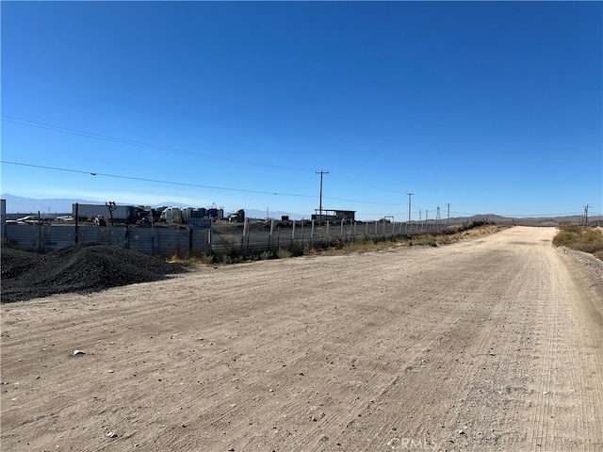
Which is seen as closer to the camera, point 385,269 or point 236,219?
point 385,269

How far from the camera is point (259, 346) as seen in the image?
670 centimetres

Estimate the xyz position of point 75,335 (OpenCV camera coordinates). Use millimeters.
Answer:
(-3663, 1782, 7074)

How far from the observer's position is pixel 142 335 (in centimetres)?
715

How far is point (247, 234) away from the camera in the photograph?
2345 cm

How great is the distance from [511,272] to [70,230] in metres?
19.9

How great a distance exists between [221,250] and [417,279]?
1072cm

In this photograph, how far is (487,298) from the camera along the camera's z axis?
11492 mm

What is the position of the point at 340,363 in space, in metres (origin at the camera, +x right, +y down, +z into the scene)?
(0.53, 1.88, 5.94)

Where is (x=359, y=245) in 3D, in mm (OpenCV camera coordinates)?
(4520, 1507, 34000)

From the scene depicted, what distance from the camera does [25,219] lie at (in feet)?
83.7

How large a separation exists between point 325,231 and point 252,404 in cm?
2992

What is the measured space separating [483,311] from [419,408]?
598 centimetres

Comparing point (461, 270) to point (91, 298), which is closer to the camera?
point (91, 298)

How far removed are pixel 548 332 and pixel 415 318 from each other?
239 cm

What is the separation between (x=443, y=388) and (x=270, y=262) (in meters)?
16.5

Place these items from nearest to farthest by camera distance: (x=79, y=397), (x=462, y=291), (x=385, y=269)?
1. (x=79, y=397)
2. (x=462, y=291)
3. (x=385, y=269)

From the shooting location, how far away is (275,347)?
21.9 feet

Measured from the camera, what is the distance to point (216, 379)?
17.2 ft

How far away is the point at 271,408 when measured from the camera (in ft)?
14.8

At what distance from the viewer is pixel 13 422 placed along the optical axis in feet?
13.5

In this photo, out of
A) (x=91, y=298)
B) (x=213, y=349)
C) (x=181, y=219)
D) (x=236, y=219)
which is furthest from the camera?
(x=236, y=219)

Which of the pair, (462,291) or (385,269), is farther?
(385,269)
